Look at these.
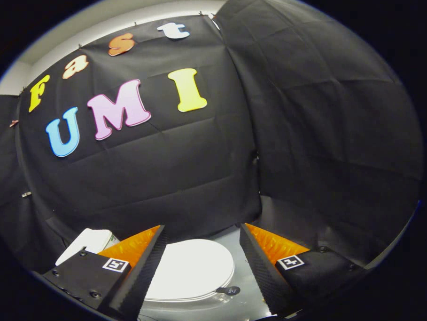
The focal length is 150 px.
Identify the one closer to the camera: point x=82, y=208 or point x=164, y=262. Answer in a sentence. Point x=164, y=262 is nearer.
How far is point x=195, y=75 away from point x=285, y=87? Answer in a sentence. They're about 49.2 cm apart.
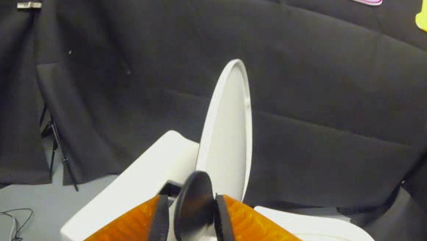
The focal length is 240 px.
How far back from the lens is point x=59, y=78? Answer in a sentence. It's 89.8 cm away.
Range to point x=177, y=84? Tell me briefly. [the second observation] Around 82.1 cm.
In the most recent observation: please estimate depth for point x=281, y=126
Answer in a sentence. It's about 80.0 cm away.
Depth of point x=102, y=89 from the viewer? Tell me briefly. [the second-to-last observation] Maybe 64.6 cm.
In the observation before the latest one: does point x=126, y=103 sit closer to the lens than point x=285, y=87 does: no
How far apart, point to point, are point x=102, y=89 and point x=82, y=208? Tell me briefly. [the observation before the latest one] About 90.1 cm apart.
